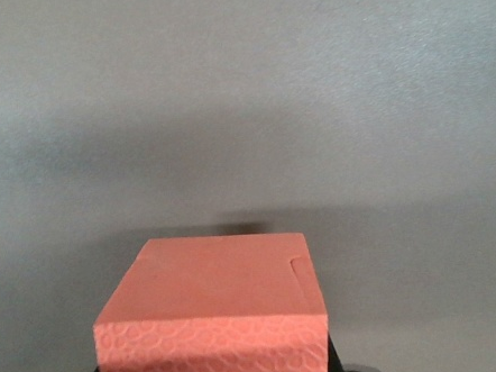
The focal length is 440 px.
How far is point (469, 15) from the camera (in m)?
0.185
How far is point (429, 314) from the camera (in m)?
0.209
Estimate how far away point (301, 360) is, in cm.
11.0
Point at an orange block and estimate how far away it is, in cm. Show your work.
Position in the image: (211, 332)
Endpoints: (95, 340), (327, 340)
Span in the image = 327 - 95 = 232 px
True span ~ 5.8 cm
Depth = focal length * true span / span in the image = 440 * 5.8 / 232 = 11.0 cm
